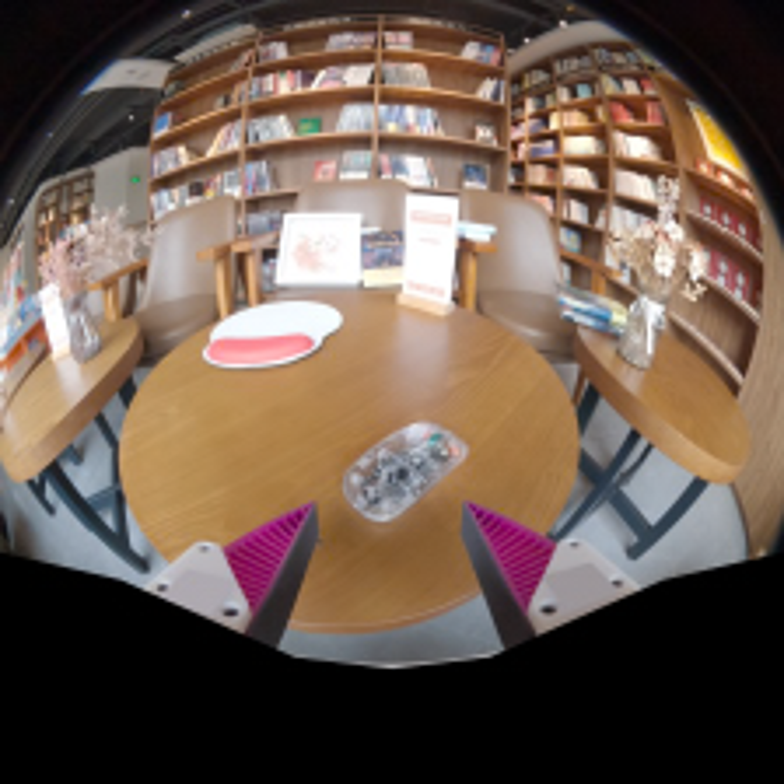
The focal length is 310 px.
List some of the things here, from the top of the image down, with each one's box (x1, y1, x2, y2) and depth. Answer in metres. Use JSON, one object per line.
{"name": "book", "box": [340, 150, 371, 178], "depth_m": 1.545}
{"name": "book", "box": [312, 161, 336, 182], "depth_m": 1.715}
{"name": "book", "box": [462, 164, 490, 189], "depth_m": 1.683}
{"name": "brown leather chair", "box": [294, 178, 410, 231], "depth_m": 1.017}
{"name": "brown leather chair", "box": [458, 189, 574, 364], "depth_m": 1.109}
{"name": "white sign with wooden base", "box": [396, 192, 458, 315], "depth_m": 0.479}
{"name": "brown leather chair", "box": [133, 196, 238, 364], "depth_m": 0.981}
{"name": "framed picture", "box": [276, 214, 360, 287], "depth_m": 0.988}
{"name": "book", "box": [360, 231, 406, 287], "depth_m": 0.998}

